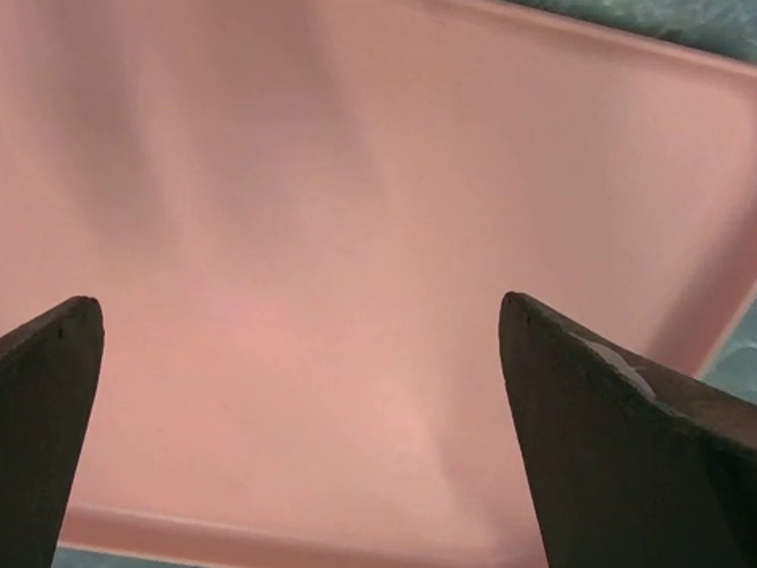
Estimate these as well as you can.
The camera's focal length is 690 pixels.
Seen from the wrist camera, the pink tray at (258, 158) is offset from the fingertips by 1.1 cm to the left.
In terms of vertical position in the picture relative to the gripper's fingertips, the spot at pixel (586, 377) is further down.
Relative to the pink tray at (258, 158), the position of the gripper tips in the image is lower.
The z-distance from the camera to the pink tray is 19.2 cm.
